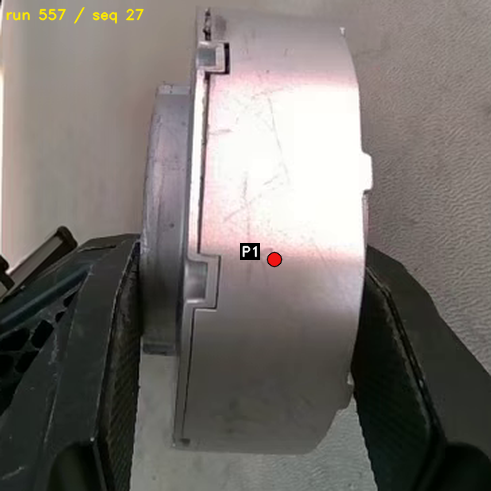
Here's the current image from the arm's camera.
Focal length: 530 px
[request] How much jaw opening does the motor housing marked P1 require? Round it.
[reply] Roughly 0.04 meters.
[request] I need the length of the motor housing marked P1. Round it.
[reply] Roughly 0.07 meters.
